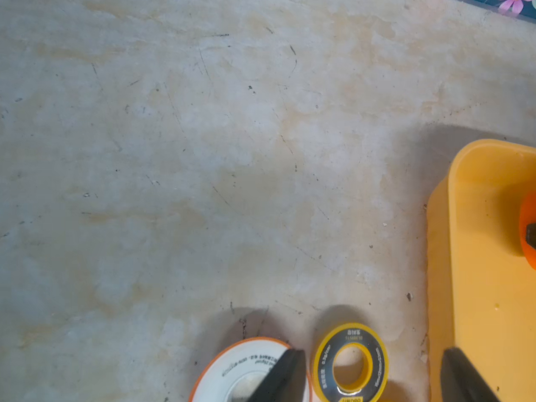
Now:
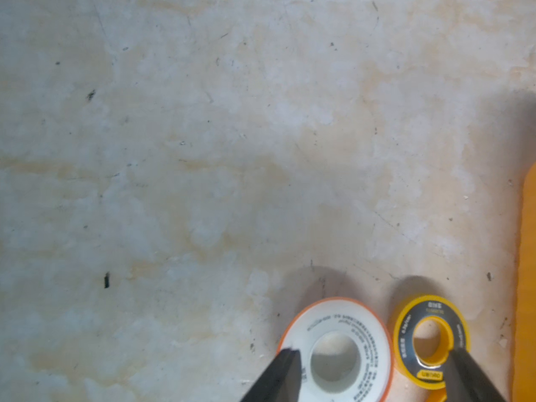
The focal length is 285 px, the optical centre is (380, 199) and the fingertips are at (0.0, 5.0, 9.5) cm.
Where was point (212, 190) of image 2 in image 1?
[120, 241]
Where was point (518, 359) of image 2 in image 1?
[434, 373]
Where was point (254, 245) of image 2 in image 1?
[168, 294]
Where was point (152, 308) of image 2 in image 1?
[48, 376]
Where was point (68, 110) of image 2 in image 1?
out of view
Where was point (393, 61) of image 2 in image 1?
[312, 101]
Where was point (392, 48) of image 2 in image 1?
[310, 89]
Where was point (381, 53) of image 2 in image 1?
[299, 94]
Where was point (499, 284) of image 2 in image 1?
[419, 303]
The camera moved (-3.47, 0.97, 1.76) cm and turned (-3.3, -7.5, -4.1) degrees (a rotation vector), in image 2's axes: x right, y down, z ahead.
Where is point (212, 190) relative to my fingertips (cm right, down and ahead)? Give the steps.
In image 1: (120, 241)
Lens distortion: small
With the camera's turn undone = (120, 241) rotated by (3.3, 7.5, 4.1) degrees = (181, 206)
Disparity in x = 181 - 212 = -31 px
Pixels from centre = 181 - 380 = -199 px
Depth = (focal length * move right - pixels from centre * move ahead) / disparity = (285 * (-3.47) - (-199) * 1.76) / (-31) = (-988.95 - (-350.24)) / (-31) = -638.71 / (-31) = 20.6 cm
Right of the camera = (x - centre x) * depth / focal length = (212 - 380) * 20.6 / 285 = -12.1 cm
Down from the camera = (y - centre y) * depth / focal length = (190 - 199) * 20.6 / 285 = -0.7 cm
Offset = (right, down, depth) - fingertips = (-12.1, -0.7, 20.6) - (0.0, 5.0, 9.5) = (-12.1, -5.7, 11.1) cm
Between the fingers? no
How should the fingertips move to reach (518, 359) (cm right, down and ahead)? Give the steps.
In image 1: (434, 373)
Lens distortion: small
With the camera's turn undone = (434, 373) rotated by (3.3, 7.5, 4.1) degrees = (459, 361)
Disparity in x = 459 - 518 = -59 px
Pixels from centre = 459 - 380 = 79 px
Depth = (focal length * move right - pixels from centre * move ahead) / disparity = (285 * (-3.47) - 79 * 1.76) / (-59) = (-988.95 - 139.04) / (-59) = -1127.99 / (-59) = 19.1 cm
Right of the camera ≈ 9.4 cm
Down from the camera ≈ 10.0 cm
Offset = (right, down, depth) - fingertips = (9.4, 10.0, 19.1) - (0.0, 5.0, 9.5) = (9.4, 5.0, 9.6) cm
Between the fingers? no
